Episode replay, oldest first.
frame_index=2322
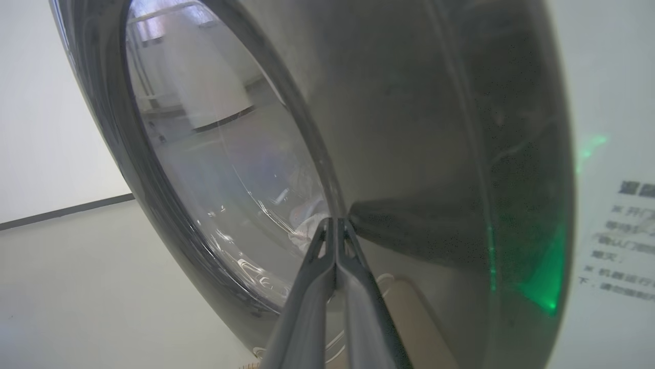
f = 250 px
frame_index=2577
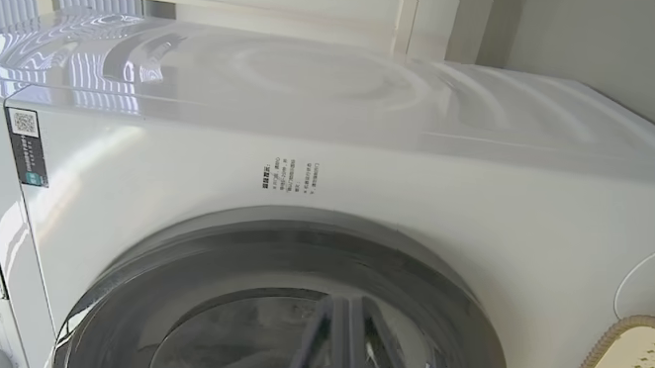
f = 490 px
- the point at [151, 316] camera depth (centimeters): 43.7
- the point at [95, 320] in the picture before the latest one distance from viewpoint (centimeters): 66.5
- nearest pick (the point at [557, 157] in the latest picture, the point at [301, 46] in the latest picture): point at [557, 157] in the latest picture
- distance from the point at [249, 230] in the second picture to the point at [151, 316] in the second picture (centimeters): 13.7
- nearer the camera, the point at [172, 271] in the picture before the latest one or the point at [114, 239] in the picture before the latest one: point at [172, 271] in the picture before the latest one
